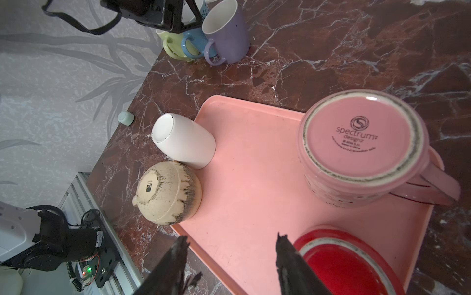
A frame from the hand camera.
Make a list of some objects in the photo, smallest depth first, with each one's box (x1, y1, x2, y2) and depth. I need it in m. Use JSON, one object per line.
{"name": "pink mug", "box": [297, 90, 460, 208], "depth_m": 0.130}
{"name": "pink tray", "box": [173, 96, 433, 295], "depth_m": 0.274}
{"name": "white cup", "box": [151, 113, 216, 170], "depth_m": 0.277}
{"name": "purple mug", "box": [202, 0, 250, 65], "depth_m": 0.329}

